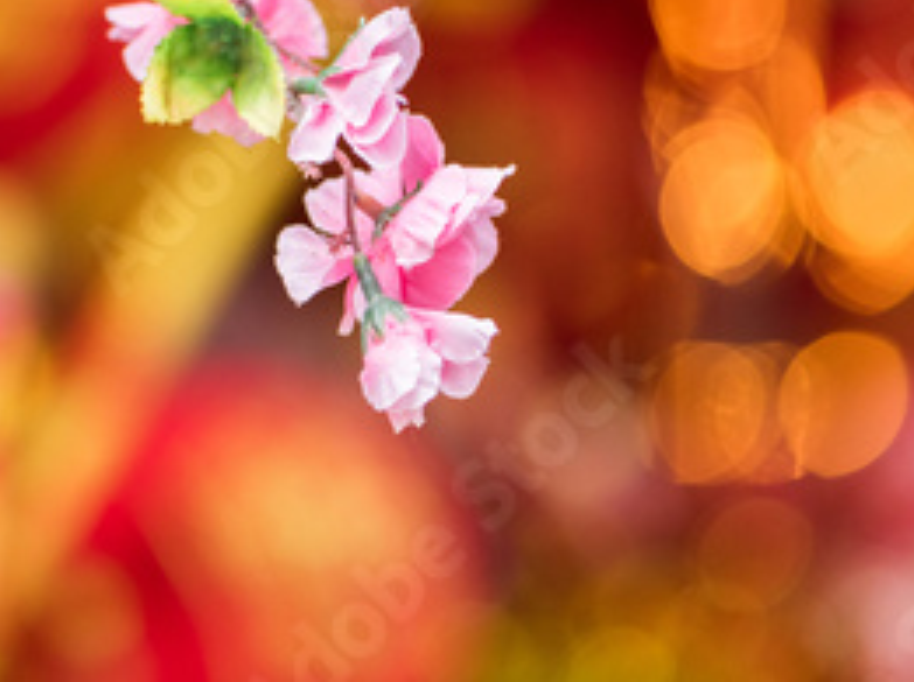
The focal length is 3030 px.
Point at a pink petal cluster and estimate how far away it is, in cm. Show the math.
Position in the image: (404, 271)
Opposite edges: (404, 117), (414, 424)
Size in the image = √((414 - 404)² + (424 - 117)²) = 307 px
Physical size ≈ 4.9 cm
Distance = focal length · physical size / size in the image = 3030 · 4.9 / 307 = 48.4 cm
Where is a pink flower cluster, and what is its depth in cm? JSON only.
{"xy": [355, 131], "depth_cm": 47.9}
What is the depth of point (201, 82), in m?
0.480
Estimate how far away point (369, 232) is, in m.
0.492
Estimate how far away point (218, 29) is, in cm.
48.3
